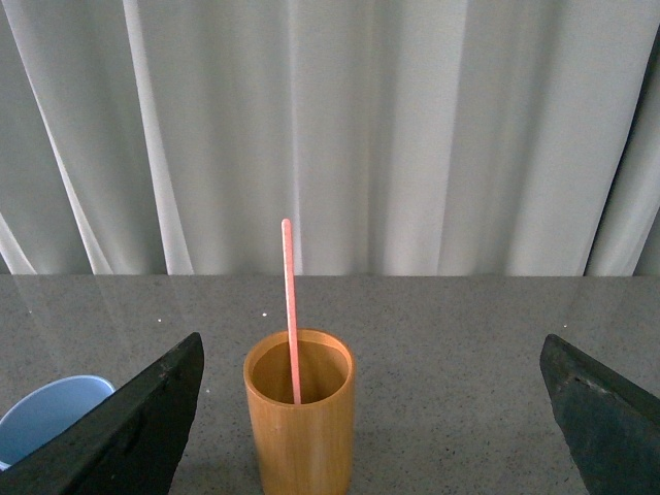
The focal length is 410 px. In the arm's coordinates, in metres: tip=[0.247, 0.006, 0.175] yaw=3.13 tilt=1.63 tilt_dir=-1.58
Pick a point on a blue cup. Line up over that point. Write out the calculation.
Blue cup: pixel (44, 413)
Spot straight below the gripper: below the image
Offset right in the image ≈ -0.236 m
Offset up in the image ≈ 0.145 m
Image right, in the arm's axes = (cos(yaw), sin(yaw)) = (cos(3.13), sin(3.13)) = (-1.000, 0.012)
Image up, in the arm's axes = (-sin(yaw), cos(yaw)) = (-0.012, -1.000)
Move = offset right · image right + offset up · image up = -0.236 · (-1.000, 0.012) + 0.145 · (-0.012, -1.000) = (0.234, -0.148) m
Goal = tip + move = (0.247, 0.006) + (0.234, -0.148) = (0.481, -0.142) m
Length of the move = √(0.234² + (-0.148)²) = 0.277 m
Lined up before the move (within 0.02 m)? 0.277 ≥ 0.02, so no
